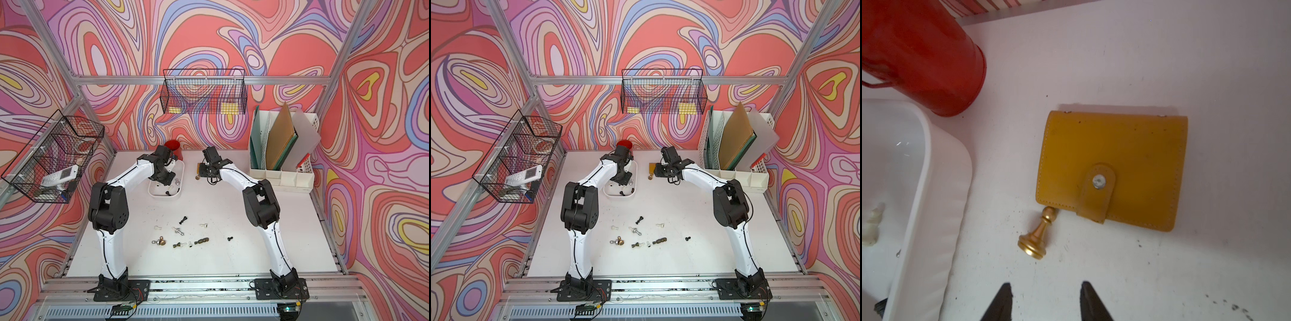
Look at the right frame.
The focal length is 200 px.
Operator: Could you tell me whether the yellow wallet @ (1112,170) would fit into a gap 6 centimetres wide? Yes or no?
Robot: No
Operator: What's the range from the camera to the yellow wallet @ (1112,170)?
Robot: 15.0 centimetres
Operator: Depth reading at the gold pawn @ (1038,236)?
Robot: 16.5 centimetres
